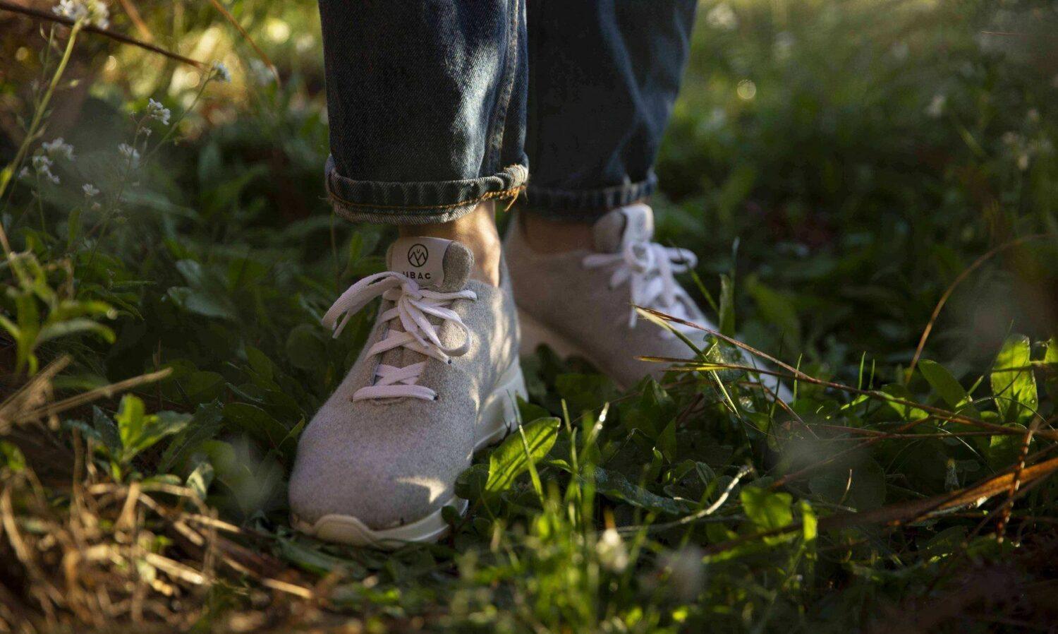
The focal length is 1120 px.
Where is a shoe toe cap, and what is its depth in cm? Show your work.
Pixel: (374, 467)
Edges: (291, 475), (467, 460)
Size in pixels = √((467 - 291)² + (475 - 460)²) = 177 px
Real size ≈ 9.9 cm
Depth = focal length × real size / size in pixels = 1120 × 9.9 / 177 = 62.6 cm
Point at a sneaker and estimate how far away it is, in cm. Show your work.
Pixel: (408, 400)
Edges: (347, 542), (470, 252)
Size in pixels = √((470 - 347)² + (542 - 252)²) = 315 px
Real size ≈ 18.8 cm
Depth = focal length × real size / size in pixels = 1120 × 18.8 / 315 = 66.8 cm
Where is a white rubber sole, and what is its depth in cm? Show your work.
Pixel: (434, 522)
Edges: (351, 545), (525, 395)
Size in pixels = √((525 - 351)² + (545 - 395)²) = 230 px
Real size ≈ 12.9 cm
Depth = focal length × real size / size in pixels = 1120 × 12.9 / 230 = 62.8 cm
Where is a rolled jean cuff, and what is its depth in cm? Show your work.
Pixel: (419, 197)
Edges: (330, 199), (525, 186)
Size in pixels = √((525 - 330)² + (199 - 186)²) = 195 px
Real size ≈ 11.6 cm
Depth = focal length × real size / size in pixels = 1120 × 11.6 / 195 = 66.6 cm
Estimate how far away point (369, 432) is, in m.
0.65
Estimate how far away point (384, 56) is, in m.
0.63
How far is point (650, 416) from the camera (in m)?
0.72
